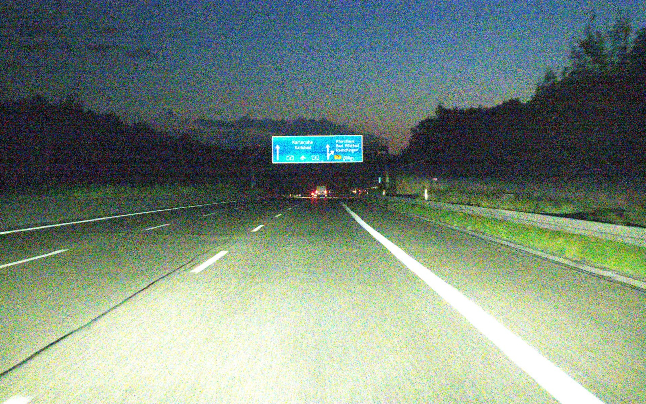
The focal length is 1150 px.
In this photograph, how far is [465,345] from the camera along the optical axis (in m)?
11.0

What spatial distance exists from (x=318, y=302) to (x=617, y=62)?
26.3 metres

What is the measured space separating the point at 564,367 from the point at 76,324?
5.22 m

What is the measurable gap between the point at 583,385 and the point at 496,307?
5.57m

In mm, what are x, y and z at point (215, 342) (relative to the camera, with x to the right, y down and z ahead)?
(-1010, 1373, 11014)

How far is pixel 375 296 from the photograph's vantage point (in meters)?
15.7

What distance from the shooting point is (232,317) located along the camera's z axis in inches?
514

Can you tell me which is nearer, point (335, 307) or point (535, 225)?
point (335, 307)

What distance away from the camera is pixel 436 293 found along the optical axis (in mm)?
16264

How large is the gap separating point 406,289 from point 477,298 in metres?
1.53

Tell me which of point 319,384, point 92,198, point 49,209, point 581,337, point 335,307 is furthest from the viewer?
point 92,198

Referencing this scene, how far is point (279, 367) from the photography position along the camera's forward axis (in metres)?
9.53

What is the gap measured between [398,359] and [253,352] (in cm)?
131

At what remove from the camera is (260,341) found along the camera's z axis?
11.1 metres

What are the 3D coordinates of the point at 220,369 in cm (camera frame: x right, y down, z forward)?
(-82, 140, 945)

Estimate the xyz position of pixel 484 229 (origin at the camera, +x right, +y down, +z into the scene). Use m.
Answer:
(5.27, 0.99, 37.14)

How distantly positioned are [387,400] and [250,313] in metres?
5.51

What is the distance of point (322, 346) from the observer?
35.7 feet

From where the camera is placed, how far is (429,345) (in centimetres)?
1104

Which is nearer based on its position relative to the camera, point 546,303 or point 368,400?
point 368,400

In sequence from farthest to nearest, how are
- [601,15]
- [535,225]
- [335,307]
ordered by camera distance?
[601,15], [535,225], [335,307]

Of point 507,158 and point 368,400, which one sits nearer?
point 368,400

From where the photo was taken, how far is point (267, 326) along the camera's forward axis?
12247 mm
